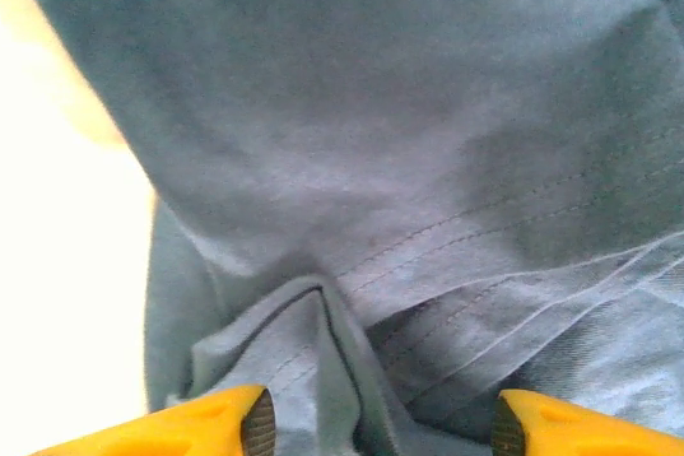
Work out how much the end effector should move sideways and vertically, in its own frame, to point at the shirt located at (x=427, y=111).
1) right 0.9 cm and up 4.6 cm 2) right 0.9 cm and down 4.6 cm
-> 1
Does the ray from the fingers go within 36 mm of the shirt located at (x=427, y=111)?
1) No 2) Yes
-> 1
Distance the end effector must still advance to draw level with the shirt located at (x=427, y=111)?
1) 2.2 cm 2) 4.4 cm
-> 2
